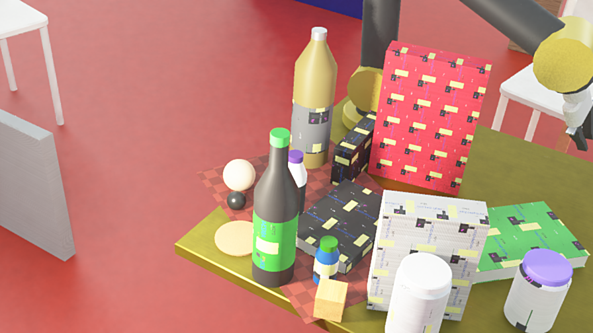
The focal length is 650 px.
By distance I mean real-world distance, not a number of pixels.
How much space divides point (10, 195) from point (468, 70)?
146.8cm

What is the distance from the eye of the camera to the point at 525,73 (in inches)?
89.44

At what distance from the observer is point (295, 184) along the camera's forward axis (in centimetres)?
105.0

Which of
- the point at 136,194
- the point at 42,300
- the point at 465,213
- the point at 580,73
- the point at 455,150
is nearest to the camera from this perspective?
the point at 465,213

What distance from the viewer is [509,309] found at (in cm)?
110.0

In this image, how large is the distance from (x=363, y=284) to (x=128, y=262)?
1104 mm

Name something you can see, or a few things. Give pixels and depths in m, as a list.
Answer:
- cube [330, 300]: 1.063 m
- box [428, 234]: 1.002 m
- jar [419, 295]: 0.966 m
- book [342, 221]: 1.254 m

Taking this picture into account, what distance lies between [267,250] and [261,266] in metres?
0.043

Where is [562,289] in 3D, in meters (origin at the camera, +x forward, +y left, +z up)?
(1.030, -0.424, -0.195)

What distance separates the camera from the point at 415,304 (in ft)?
3.201

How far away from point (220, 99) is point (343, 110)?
140.0cm

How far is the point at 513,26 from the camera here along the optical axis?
1.239 m

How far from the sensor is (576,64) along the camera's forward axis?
1190 millimetres

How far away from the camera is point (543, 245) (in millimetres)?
1230

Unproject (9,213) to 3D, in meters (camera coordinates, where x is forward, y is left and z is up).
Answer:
(2.069, 0.916, -0.149)

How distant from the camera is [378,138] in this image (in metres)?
1.378

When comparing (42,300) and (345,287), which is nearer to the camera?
(345,287)

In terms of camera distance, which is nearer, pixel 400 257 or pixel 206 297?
pixel 400 257
